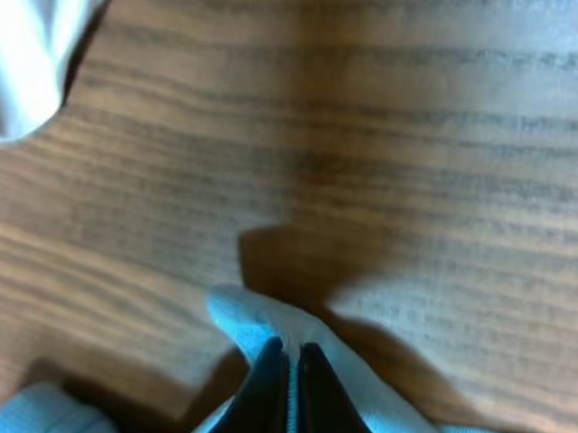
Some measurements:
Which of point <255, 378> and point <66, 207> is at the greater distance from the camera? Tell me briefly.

Point <66, 207> sits farther back.

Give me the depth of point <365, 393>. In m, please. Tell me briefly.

Roughly 0.105 m from the viewpoint.

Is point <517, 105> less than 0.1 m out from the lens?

yes

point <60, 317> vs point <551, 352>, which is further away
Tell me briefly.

Point <60, 317> is farther.

